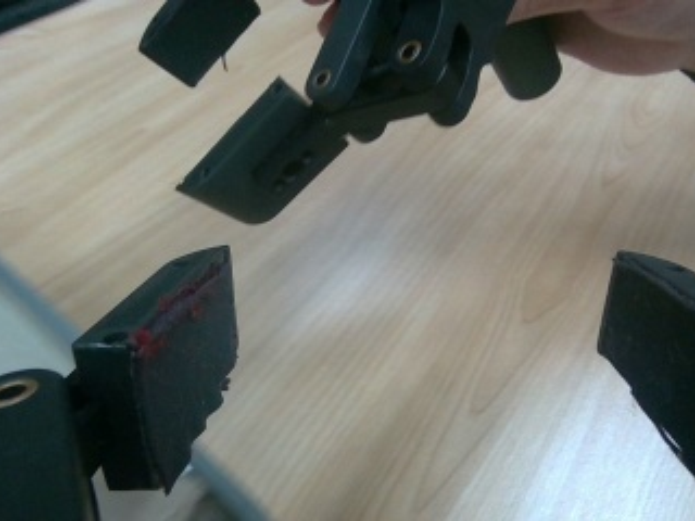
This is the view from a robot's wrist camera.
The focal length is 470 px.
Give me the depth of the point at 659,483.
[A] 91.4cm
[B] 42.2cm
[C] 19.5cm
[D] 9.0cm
[C] 19.5cm
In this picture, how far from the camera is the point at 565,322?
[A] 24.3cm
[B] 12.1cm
[A] 24.3cm
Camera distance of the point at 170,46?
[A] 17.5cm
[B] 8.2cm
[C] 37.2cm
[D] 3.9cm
[A] 17.5cm
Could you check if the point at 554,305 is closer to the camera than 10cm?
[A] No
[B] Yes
[A] No
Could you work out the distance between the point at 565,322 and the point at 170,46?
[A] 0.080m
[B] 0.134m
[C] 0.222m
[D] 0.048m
[C] 0.222m
